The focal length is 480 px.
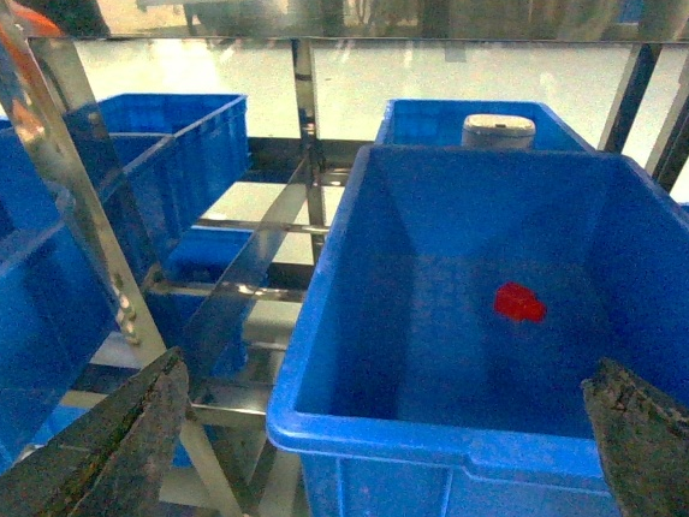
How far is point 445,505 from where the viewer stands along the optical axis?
28.7 cm

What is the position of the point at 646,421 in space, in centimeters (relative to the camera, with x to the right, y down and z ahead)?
(5.3, 2.8, 8.3)

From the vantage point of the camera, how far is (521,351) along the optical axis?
577 mm

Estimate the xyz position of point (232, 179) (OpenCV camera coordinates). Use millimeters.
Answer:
(-244, -172, 1052)

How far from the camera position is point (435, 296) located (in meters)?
0.66

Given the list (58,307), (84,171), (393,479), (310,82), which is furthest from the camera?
(310,82)

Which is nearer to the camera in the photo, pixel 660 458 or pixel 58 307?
pixel 660 458

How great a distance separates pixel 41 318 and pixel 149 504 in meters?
0.47

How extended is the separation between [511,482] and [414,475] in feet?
0.18

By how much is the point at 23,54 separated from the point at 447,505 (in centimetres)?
36.6

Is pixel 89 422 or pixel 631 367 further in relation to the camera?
pixel 631 367

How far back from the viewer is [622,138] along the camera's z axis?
0.96 m

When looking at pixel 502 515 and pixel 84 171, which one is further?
pixel 84 171

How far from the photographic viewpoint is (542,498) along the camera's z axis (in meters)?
0.27

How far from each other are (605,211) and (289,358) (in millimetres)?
528

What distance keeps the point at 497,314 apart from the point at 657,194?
22.8 cm

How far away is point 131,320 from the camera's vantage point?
16.40 inches

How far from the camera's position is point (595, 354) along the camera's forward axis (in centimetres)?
56.7

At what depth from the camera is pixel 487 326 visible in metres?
0.61

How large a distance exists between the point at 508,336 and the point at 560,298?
111 millimetres

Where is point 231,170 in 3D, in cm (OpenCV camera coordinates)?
(-24.7, -19.4, 105.5)

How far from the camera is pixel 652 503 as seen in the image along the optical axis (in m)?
0.08

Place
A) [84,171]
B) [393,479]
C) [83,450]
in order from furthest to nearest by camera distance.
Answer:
[84,171] > [393,479] > [83,450]
